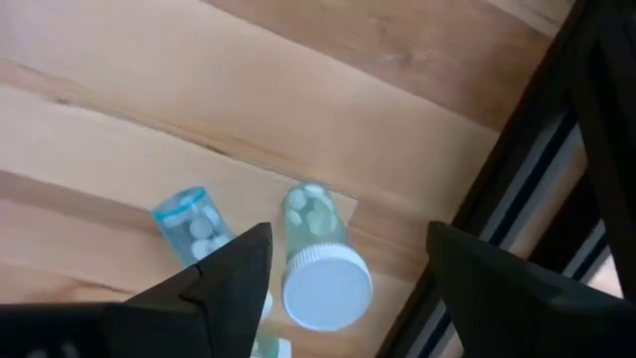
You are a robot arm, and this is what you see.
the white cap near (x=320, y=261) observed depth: 9.7 cm
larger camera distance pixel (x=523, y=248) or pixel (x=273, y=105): Pixel (x=523, y=248)
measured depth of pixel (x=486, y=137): 15.0 cm
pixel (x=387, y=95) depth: 13.7 cm
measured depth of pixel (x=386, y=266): 17.0 cm
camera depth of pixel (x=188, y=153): 13.5 cm
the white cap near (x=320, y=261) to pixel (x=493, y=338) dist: 4.8 cm
